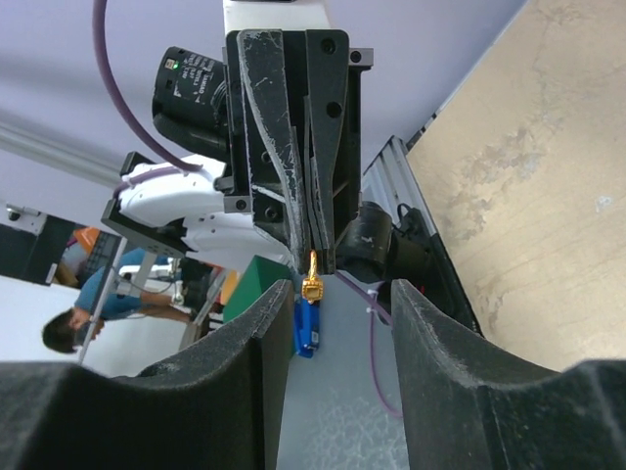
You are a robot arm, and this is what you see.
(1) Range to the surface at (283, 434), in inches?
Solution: I'd say 30.8 inches.
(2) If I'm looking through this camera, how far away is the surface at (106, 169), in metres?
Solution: Maybe 0.762 metres.
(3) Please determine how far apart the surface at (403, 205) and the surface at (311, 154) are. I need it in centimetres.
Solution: Estimated: 49.7 centimetres.
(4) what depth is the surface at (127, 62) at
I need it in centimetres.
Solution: Depth: 66.1 centimetres.
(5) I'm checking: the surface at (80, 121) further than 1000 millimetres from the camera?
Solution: Nope.
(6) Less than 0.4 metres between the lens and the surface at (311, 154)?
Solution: Yep.
